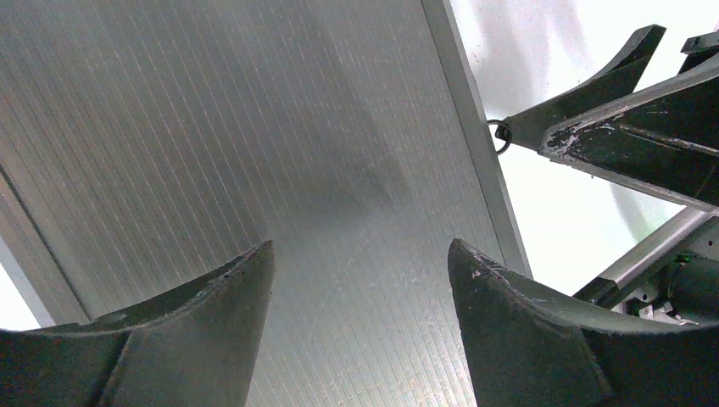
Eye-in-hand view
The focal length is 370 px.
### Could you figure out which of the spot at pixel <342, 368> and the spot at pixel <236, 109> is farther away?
The spot at pixel <342, 368>.

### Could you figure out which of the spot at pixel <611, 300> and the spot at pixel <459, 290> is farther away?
The spot at pixel <611, 300>.

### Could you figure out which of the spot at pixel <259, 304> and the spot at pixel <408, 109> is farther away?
The spot at pixel <408, 109>.

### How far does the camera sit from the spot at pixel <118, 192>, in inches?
5.2in.

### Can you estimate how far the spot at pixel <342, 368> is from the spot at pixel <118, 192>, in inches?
4.6in.

